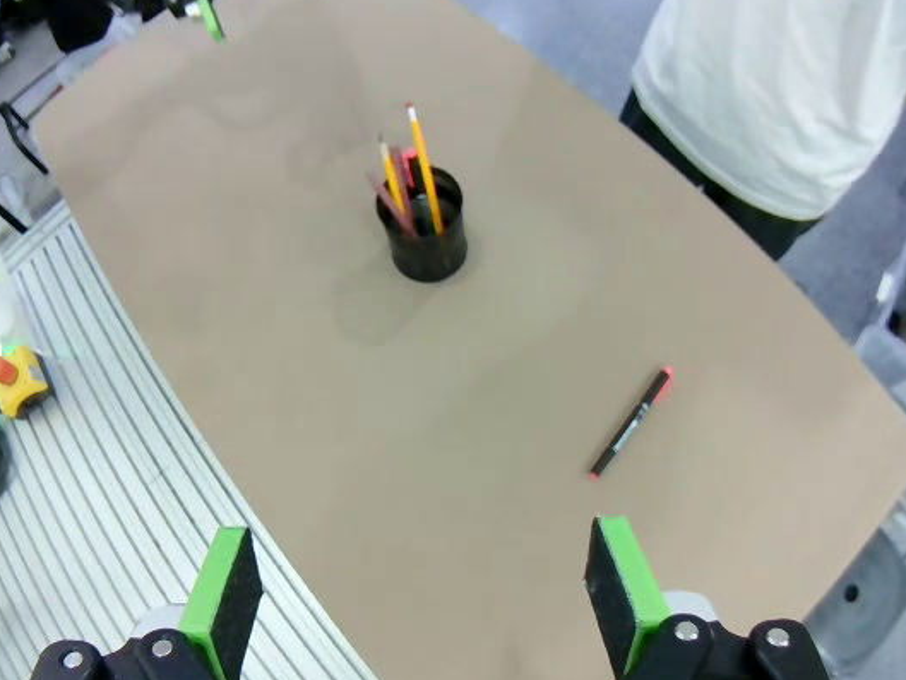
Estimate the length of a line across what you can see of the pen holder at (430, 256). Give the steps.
Real size ≈ 12.1 cm
Edge pixels: (415, 166), (427, 282)
Apparent size = sqrt((427 - 415)^2 + (282 - 166)^2) = 117 px
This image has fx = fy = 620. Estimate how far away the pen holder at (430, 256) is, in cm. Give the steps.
Distance from the camera = focal length * real size / apparent size = 620 * 12.1 / 117 = 64.1 cm
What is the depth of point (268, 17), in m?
0.82
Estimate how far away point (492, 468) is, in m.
0.59
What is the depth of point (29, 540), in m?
0.76
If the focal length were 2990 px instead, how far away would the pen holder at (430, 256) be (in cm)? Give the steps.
Distance from the camera = focal length * real size / apparent size = 2990 * 12.1 / 117 = 309.2 cm
